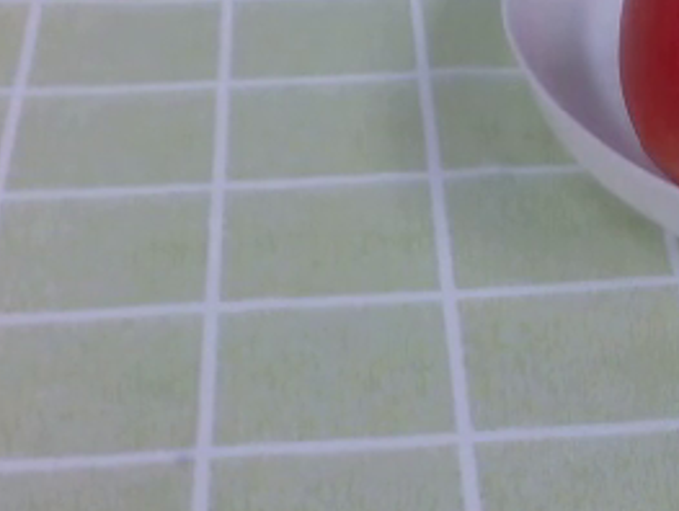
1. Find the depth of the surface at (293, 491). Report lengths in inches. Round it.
Approximately 11 inches.
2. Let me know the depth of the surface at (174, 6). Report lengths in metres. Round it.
Roughly 0.41 metres.
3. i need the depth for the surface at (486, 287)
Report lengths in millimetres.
Approximately 318 millimetres.
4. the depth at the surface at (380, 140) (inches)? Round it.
Maybe 14 inches.
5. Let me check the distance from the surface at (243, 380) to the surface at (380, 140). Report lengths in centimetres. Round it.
Somewhere around 8 centimetres.
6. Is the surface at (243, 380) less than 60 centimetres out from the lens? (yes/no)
yes
